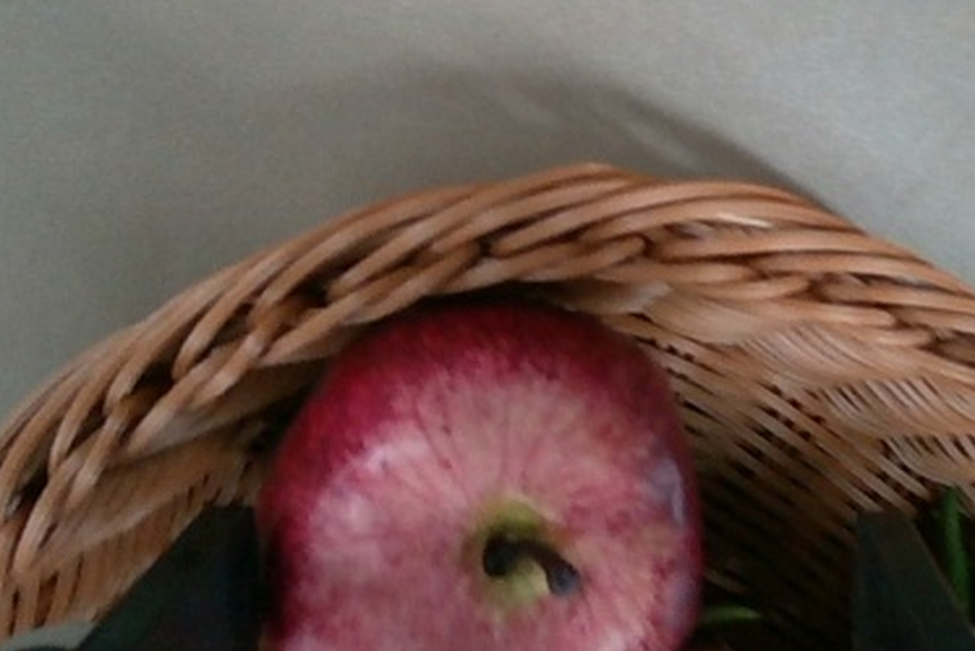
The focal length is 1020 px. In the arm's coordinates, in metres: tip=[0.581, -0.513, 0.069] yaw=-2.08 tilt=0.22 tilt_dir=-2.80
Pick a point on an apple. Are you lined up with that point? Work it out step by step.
Apple: pixel (482, 495)
Where the gripper would land: (556, 569)
Error right in the image ~ -0.011 m
Error up in the image ~ 0.025 m
Image right, in the arm's axes = (cos(yaw), sin(yaw)) = (cos(-2.08), sin(-2.08)) = (-0.487, -0.873)
Image up, in the arm's axes = (-sin(yaw), cos(yaw)) = (0.873, -0.487)
Move = error right * image right + error up * image up = -0.011 * (-0.487, -0.873) + 0.025 * (0.873, -0.487) = (0.027, -0.003) m
Target = tip + move = (0.581, -0.513) + (0.027, -0.003) = (0.608, -0.516) m
Distance to move = sqrt(0.027**2 + (-0.003)**2) = 0.027 m
Lined up (within 0.02 m)? 0.027 >= 0.02, so no
